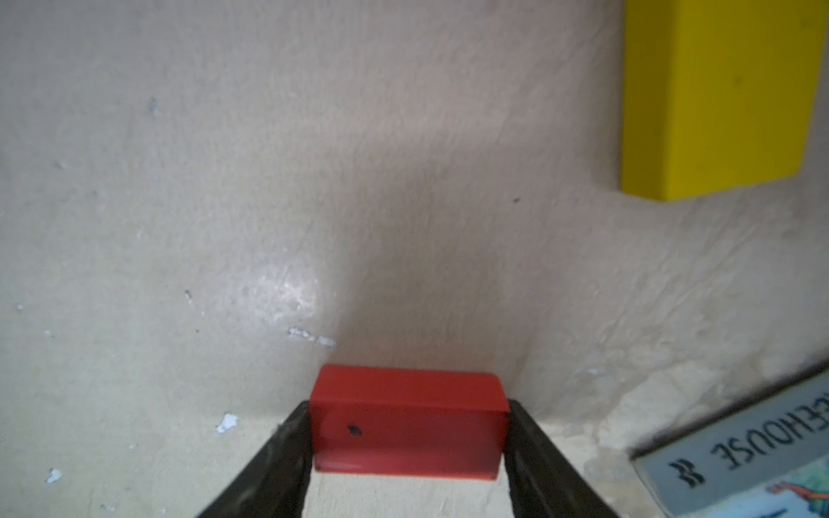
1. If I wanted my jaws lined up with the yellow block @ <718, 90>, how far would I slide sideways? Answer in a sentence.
The lateral shift required before the jaws line up with the yellow block @ <718, 90> is 2.5 inches to the right.
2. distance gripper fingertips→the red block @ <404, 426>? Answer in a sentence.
The red block @ <404, 426> is located 0.4 inches from the end effector's fingertips.
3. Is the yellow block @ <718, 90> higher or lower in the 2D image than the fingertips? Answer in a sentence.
The yellow block @ <718, 90> is higher in the 2D image.
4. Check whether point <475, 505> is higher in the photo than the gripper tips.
No.
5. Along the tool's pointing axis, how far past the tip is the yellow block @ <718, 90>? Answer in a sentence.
Measured along the approach axis, the fingertips are short of the yellow block @ <718, 90> by 0.2 inches.
